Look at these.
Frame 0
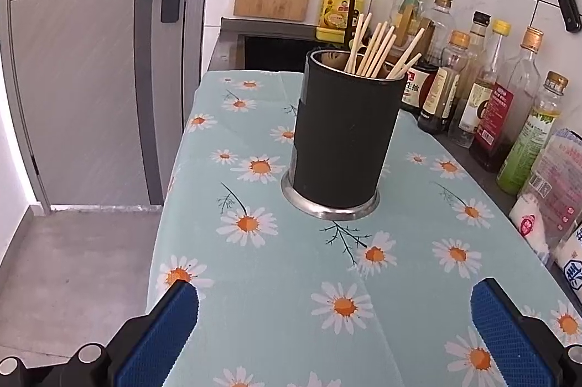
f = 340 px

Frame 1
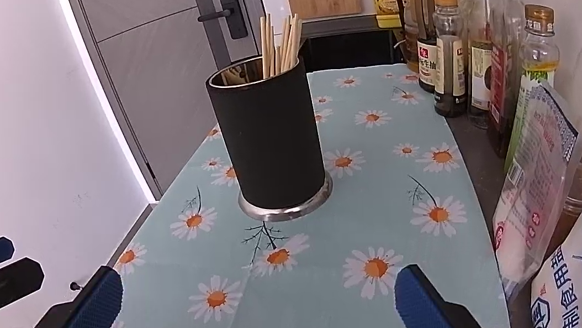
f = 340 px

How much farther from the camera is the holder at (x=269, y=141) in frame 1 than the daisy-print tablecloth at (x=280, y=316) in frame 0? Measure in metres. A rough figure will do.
0.08 metres.

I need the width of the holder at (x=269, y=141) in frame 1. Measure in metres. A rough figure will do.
0.10 metres.

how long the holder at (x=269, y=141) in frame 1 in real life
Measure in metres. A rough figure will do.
0.19 metres.

